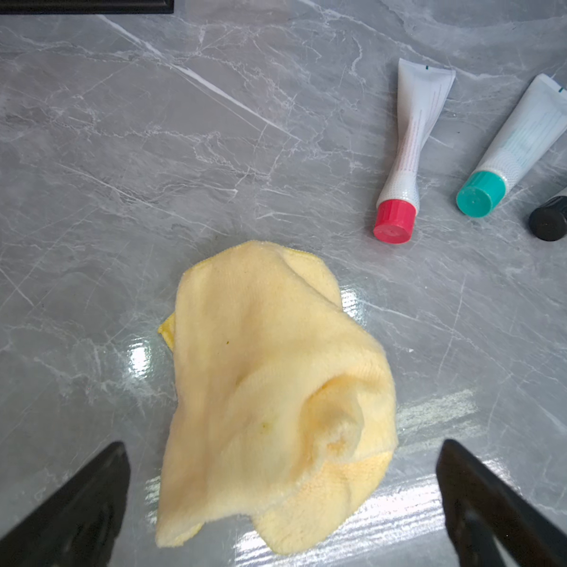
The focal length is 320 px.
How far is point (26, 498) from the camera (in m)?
0.202
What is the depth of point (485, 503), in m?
0.073
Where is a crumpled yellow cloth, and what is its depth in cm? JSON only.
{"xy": [273, 382], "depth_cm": 17.1}
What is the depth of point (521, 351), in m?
0.235
